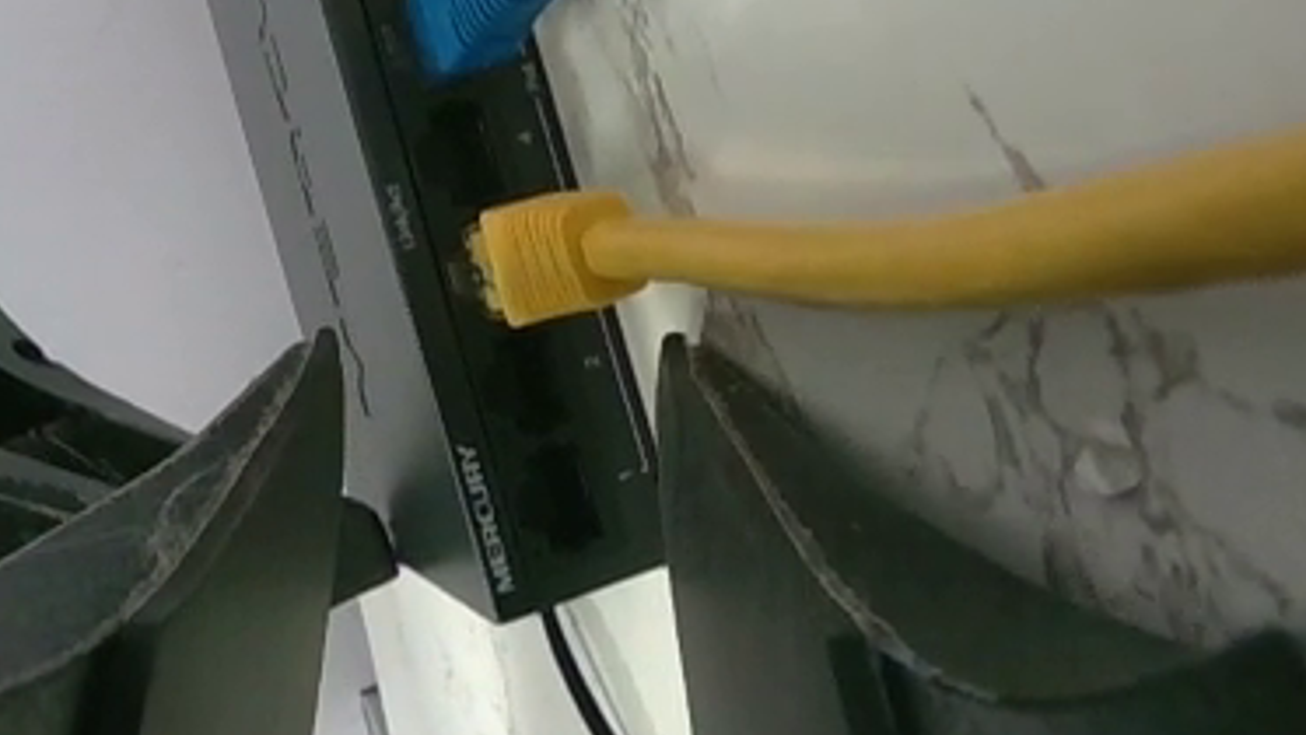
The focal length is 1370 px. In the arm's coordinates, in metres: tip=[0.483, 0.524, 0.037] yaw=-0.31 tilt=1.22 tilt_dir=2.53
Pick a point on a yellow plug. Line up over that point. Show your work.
Yellow plug: at (526, 246)
Going straight down, the gripper lands at: (667, 327)
Offset right in the image ≈ -0.001 m
Offset up in the image ≈ 0.016 m
Image right, in the arm's axes = (cos(yaw), sin(yaw)) = (cos(-0.31), sin(-0.31)) = (0.952, -0.305)
Image up, in the arm's axes = (-sin(yaw), cos(yaw)) = (0.305, 0.952)
Move = offset right · image right + offset up · image up = -0.001 · (0.952, -0.305) + 0.016 · (0.305, 0.952) = (0.004, 0.016) m
New position = tip + move = (0.483, 0.524) + (0.004, 0.016) = (0.487, 0.540) m
Distance to move = √(0.004² + 0.016²) = 0.016 m
Lined up before moving (within 0.02 m)? 0.016 < 0.02, so yes
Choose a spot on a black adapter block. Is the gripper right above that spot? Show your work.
Black adapter block: at (502, 442)
Going straight down, the gripper lands at: (667, 327)
Offset right in the image ≈ -0.005 m
Offset up in the image ≈ -0.016 m
Image right, in the arm's axes = (cos(yaw), sin(yaw)) = (cos(-0.31), sin(-0.31)) = (0.952, -0.305)
Image up, in the arm's axes = (-sin(yaw), cos(yaw)) = (0.305, 0.952)
Move = offset right · image right + offset up · image up = -0.005 · (0.952, -0.305) + (-0.016) · (0.305, 0.952) = (-0.010, -0.014) m
New position = tip + move = (0.483, 0.524) + (-0.010, -0.014) = (0.473, 0.510) m
Distance to move = √((-0.010)² + (-0.014)²) = 0.017 m
Lined up (within 0.02 m)? 0.017 < 0.02, so yes
